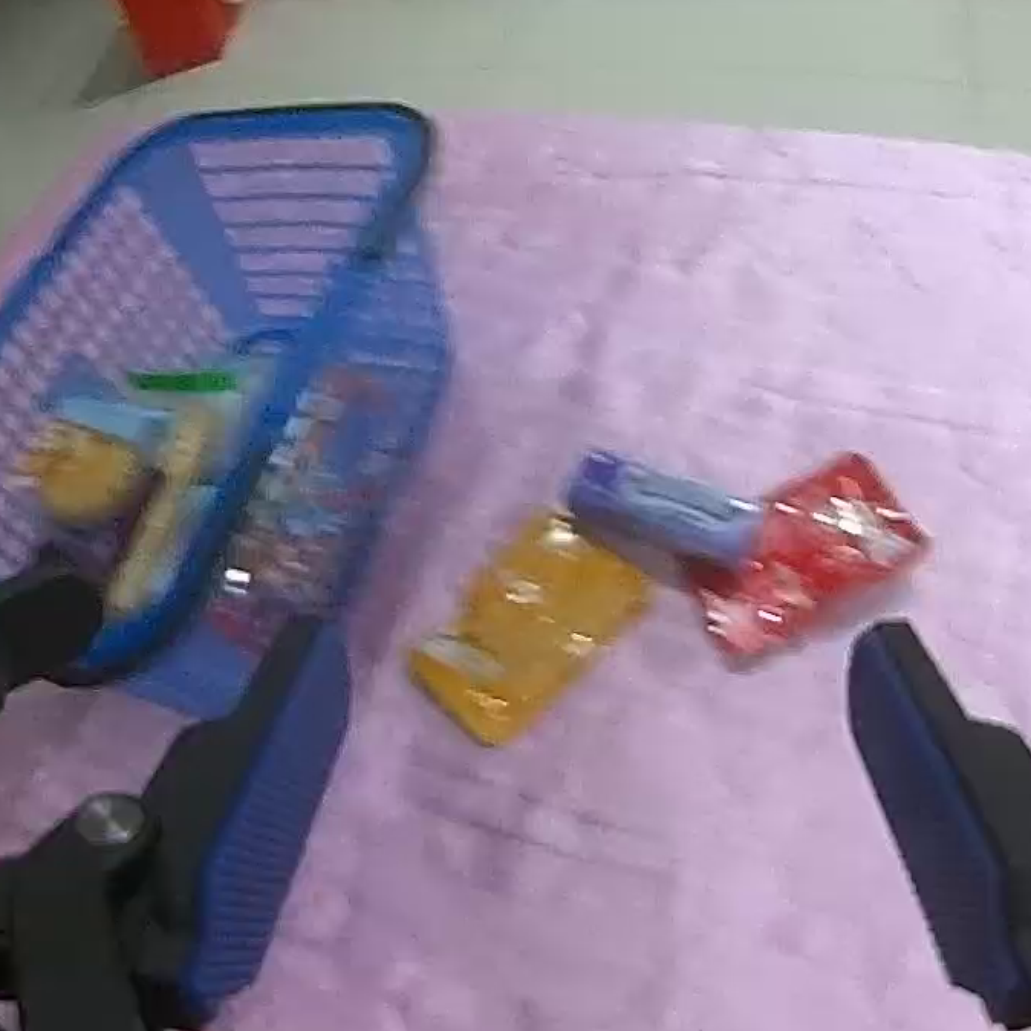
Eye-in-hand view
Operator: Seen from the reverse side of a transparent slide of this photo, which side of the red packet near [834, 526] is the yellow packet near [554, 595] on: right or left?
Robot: right
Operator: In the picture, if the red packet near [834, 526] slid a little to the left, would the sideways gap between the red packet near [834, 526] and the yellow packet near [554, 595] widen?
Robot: no
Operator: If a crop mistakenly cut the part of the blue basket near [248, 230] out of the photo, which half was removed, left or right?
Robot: left
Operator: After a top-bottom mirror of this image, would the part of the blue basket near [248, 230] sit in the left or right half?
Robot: left
